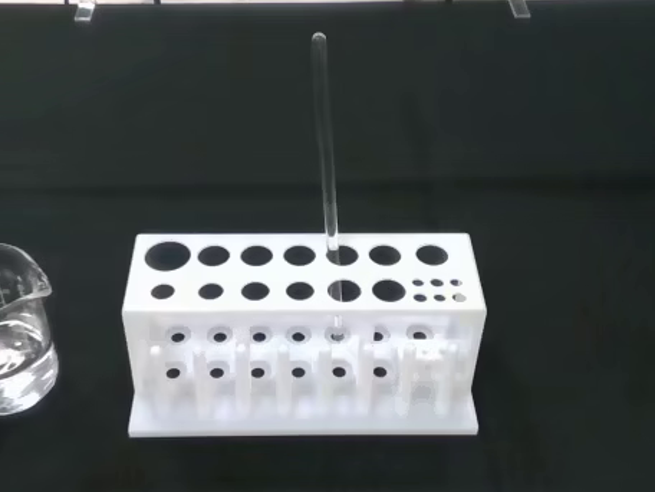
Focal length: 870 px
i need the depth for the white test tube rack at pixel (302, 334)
58 centimeters.
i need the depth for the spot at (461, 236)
60 centimeters.
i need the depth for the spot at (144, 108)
85 centimeters.
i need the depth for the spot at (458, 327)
56 centimeters.
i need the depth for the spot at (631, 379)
63 centimeters.
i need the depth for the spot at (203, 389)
58 centimeters.
